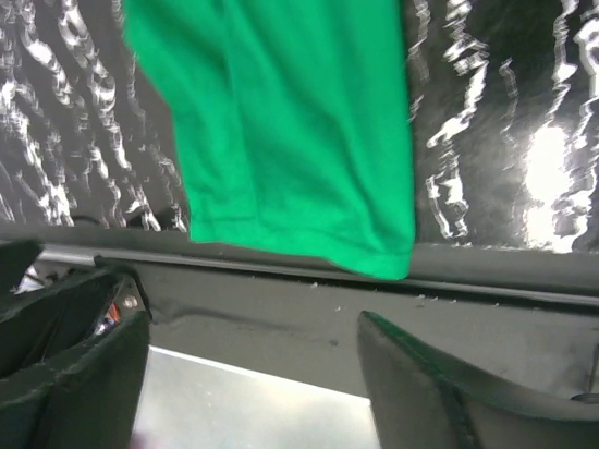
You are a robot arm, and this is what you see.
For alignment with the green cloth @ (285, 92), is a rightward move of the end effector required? Yes.
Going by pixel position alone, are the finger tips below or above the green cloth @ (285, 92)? The finger tips appear below the green cloth @ (285, 92) in the photo.
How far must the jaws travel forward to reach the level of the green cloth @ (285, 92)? I'd say 174mm.
